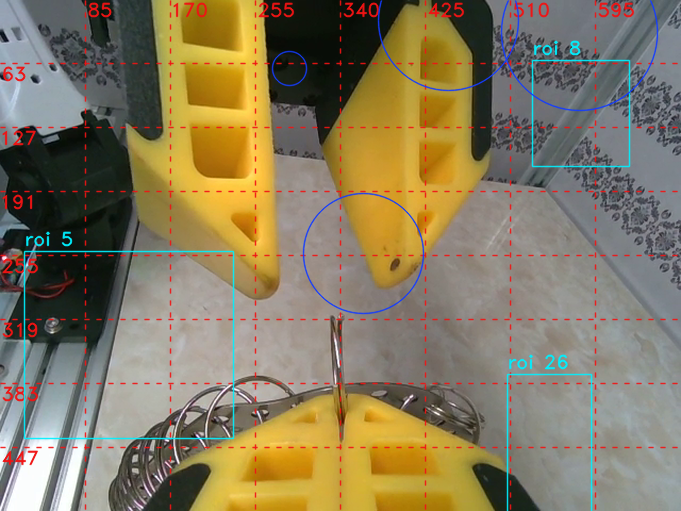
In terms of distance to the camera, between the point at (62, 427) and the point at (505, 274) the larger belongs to the point at (505, 274).
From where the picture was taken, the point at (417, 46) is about 95 mm away.
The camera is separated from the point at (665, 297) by 630 mm.
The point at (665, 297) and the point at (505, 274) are 266 mm apart.
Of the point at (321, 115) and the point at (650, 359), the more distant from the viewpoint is the point at (650, 359).
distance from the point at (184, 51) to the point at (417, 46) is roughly 52 mm
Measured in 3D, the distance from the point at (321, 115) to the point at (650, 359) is 602 mm.
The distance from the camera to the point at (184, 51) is 74 mm.
